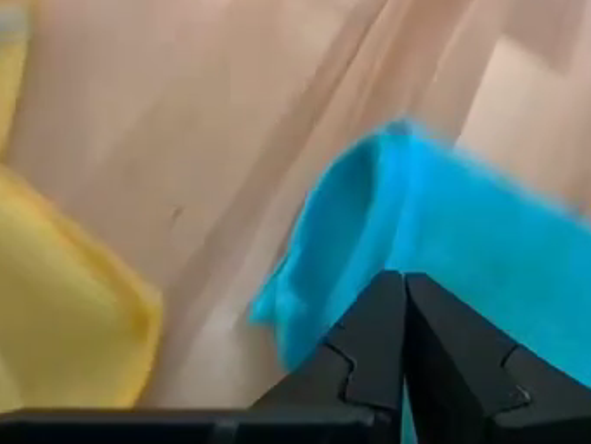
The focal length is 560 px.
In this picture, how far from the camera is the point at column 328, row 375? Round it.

Roughly 7 cm from the viewpoint.

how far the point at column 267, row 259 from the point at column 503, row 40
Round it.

Around 14 cm.

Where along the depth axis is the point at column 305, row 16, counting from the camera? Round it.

It's about 19 cm away.

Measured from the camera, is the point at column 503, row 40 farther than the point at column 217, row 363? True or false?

true

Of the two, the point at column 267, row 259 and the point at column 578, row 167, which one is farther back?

The point at column 578, row 167 is further.

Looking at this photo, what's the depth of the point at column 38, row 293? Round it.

Estimated at 13 cm.

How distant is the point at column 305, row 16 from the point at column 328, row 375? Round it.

Roughly 16 cm in a straight line.

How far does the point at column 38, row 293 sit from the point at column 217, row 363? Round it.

About 4 cm, straight-line.

